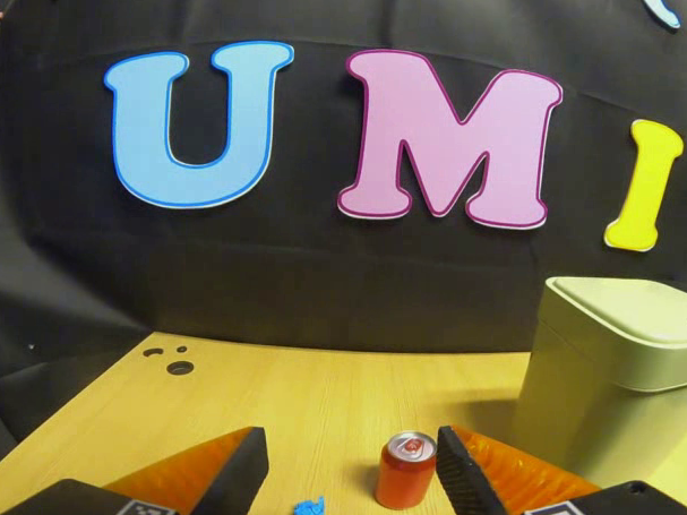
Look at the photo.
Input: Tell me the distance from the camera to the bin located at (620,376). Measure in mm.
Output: 199 millimeters.
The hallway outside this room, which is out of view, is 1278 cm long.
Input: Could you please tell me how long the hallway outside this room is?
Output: The hallway outside this room is 1278 cm long.
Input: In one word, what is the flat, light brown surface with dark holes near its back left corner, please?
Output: Table
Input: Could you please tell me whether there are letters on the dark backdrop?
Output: Yes, there are.
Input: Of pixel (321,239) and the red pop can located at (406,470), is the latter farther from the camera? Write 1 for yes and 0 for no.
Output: 0
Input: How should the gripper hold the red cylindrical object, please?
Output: Gently around its sides, keeping it upright.
